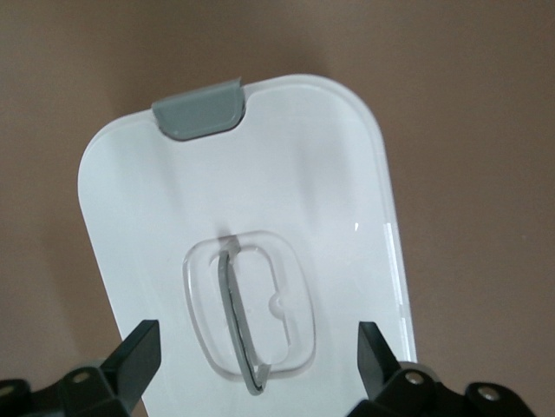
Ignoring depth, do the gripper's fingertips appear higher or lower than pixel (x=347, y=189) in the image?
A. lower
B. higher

A

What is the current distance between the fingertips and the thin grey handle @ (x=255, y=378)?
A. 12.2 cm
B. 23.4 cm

A

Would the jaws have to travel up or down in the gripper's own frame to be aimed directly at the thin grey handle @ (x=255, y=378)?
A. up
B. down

B

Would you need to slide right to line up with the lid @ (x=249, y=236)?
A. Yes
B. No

B

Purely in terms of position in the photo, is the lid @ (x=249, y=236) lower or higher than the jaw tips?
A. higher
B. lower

A

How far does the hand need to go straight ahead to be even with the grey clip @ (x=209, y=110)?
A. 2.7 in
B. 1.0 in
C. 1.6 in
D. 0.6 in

A

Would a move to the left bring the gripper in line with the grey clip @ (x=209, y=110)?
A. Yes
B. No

A

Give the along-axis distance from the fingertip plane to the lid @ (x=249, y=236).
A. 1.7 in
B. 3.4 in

B

